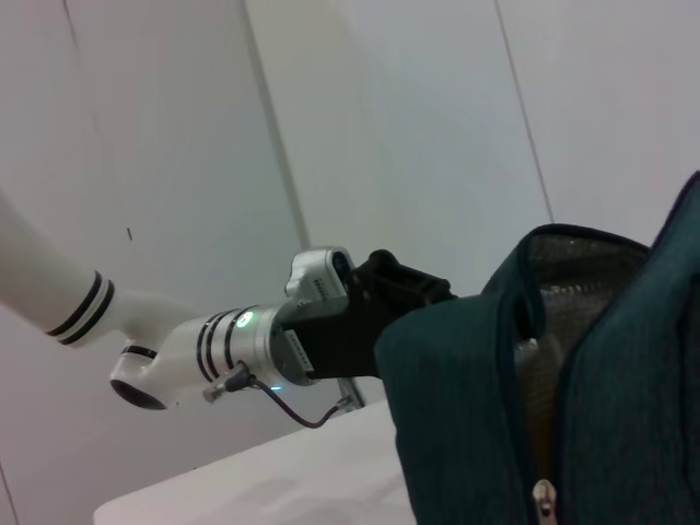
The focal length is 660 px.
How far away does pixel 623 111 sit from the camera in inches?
27.17

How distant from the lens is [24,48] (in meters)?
1.44

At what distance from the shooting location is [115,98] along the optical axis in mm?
1489

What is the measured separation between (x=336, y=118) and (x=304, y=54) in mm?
165

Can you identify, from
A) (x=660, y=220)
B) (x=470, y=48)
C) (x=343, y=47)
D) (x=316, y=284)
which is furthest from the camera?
(x=343, y=47)

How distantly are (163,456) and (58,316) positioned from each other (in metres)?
1.04

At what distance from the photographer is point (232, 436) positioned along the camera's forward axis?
1501 millimetres

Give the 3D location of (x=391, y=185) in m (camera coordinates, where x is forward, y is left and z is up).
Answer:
(1.150, -0.058, 0.139)

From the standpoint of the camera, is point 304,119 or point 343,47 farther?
point 304,119

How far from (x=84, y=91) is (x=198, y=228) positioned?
38.3cm

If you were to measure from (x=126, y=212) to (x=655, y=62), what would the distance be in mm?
1159

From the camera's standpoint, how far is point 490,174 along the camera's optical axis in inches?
35.54

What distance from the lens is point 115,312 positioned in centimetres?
54.4

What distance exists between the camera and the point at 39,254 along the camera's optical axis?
0.50 meters

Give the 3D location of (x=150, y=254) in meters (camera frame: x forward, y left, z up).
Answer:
(1.486, 0.464, 0.024)

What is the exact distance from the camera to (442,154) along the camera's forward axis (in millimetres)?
990

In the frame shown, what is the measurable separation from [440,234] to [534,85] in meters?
0.32

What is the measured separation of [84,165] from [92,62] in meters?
0.23

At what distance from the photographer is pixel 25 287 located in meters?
0.50

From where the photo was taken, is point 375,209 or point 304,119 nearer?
point 375,209

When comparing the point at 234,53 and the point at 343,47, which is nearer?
the point at 343,47

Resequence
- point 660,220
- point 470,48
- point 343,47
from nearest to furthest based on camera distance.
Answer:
point 660,220
point 470,48
point 343,47

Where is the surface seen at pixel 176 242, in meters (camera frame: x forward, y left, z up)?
(1.502, 0.410, 0.052)
